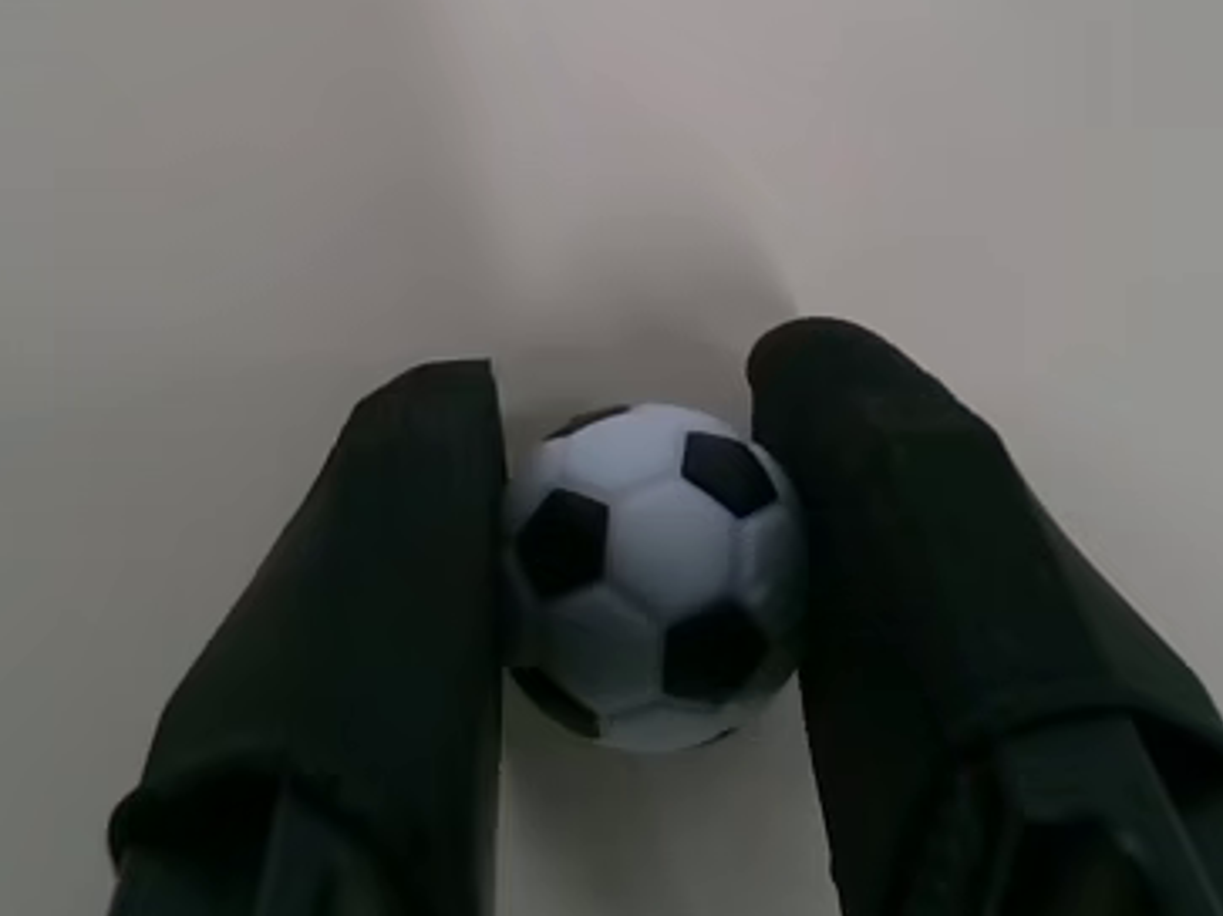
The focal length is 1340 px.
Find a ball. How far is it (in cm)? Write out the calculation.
Location: (655, 570)
Endpoints: (655, 405), (655, 752)
Apparent size = 752 − 405 = 347 px
Physical size ≈ 2.1 cm
Distance = focal length × physical size ÷ apparent size = 1340 × 2.1 ÷ 347 = 8.1 cm
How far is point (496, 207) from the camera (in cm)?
11.6
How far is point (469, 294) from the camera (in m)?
0.112
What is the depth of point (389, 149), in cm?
11.8
